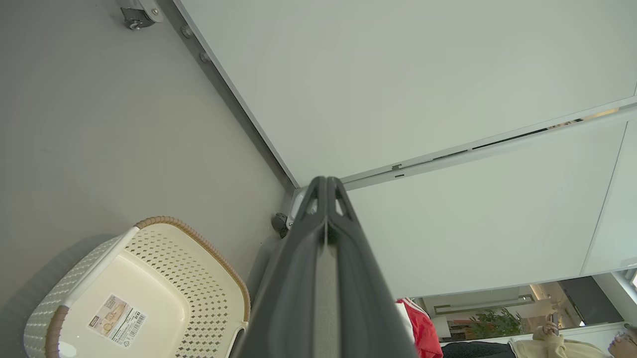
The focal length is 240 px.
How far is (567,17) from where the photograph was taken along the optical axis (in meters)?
0.581

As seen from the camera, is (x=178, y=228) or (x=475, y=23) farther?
(x=475, y=23)

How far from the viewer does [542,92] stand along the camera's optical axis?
70.9 cm

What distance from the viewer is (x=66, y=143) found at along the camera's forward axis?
16.12 inches

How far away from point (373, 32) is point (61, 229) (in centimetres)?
79.3

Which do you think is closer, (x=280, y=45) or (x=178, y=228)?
(x=178, y=228)

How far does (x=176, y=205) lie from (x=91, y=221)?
0.575ft

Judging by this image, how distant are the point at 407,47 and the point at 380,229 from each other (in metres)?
0.781

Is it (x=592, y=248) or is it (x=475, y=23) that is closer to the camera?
(x=475, y=23)

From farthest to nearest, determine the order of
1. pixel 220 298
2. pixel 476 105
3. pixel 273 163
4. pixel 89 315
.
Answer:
pixel 273 163 → pixel 476 105 → pixel 220 298 → pixel 89 315

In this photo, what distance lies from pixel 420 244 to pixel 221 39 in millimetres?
1183

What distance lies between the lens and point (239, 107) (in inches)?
36.29

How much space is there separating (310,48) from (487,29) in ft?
1.556

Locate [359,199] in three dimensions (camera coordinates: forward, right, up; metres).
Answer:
(1.036, 0.168, -0.124)

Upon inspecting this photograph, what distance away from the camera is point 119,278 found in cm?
42.1

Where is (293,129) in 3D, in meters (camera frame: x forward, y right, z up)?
(0.866, -0.095, 0.147)

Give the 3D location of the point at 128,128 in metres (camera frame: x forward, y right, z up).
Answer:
(0.519, -0.420, 0.092)

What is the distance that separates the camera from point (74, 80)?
443mm

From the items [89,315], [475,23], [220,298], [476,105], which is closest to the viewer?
[89,315]

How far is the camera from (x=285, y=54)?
71.9 centimetres

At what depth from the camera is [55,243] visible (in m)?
0.360

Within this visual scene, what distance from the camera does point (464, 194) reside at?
0.976 m

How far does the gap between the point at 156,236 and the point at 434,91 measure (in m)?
0.799
